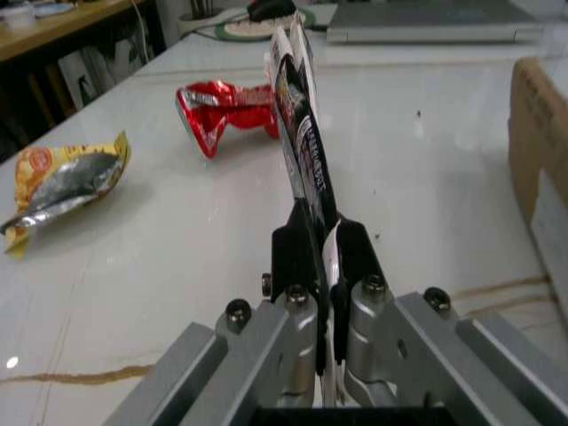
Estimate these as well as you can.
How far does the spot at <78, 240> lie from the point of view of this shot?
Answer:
Its depth is about 0.222 meters.
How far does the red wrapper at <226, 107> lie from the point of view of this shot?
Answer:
Its depth is about 0.263 meters.
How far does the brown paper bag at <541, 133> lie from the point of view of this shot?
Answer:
Its depth is about 0.167 meters.
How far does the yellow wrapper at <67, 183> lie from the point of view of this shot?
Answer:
Its depth is about 0.218 meters.
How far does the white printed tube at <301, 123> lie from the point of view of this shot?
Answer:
Its depth is about 0.146 meters.
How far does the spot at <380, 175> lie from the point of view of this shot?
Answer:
Its depth is about 0.241 meters.
